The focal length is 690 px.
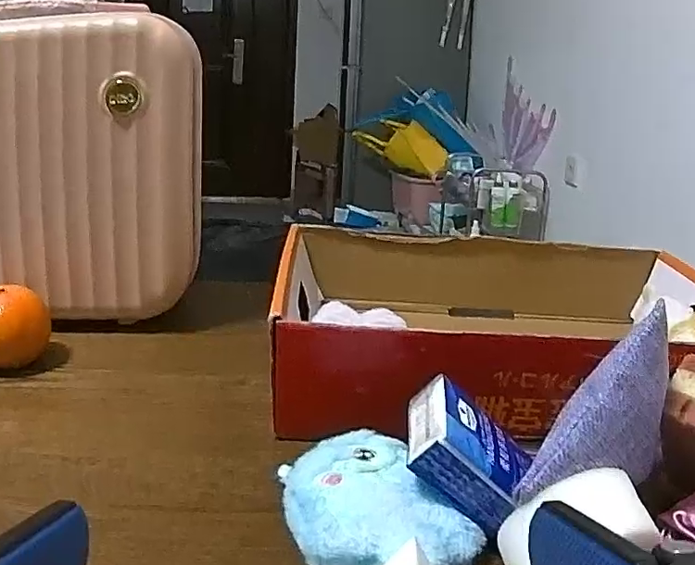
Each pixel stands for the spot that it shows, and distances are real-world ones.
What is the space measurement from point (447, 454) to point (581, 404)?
0.187 feet

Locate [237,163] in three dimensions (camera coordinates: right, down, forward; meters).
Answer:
(-0.767, -0.846, 4.815)

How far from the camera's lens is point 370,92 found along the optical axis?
9.875ft

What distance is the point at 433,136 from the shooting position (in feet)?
8.828

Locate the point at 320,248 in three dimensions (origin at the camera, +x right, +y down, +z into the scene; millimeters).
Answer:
(-23, -28, 575)

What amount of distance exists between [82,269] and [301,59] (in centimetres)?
442.5

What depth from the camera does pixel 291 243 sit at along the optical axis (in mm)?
506

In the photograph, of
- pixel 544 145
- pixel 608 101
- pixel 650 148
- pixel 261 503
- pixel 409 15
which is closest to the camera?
pixel 261 503

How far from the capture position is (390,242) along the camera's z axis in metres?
0.575

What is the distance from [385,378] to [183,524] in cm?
13.0

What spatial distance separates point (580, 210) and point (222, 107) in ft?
10.925

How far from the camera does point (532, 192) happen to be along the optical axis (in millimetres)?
2071

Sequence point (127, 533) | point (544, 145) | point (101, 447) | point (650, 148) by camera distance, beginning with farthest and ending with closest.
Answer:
point (544, 145) > point (650, 148) > point (101, 447) > point (127, 533)

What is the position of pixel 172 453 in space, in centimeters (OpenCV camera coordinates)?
(-9.3, 9.1, 35.4)

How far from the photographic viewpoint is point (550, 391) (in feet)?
1.208

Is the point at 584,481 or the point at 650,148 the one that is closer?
the point at 584,481

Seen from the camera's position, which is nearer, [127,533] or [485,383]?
[127,533]

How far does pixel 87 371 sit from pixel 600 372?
1.082ft

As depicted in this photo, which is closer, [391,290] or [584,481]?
[584,481]

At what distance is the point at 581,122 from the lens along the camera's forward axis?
1878 mm

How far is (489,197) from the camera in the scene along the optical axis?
2064mm

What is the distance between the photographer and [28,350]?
428 mm

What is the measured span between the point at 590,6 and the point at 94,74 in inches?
67.21
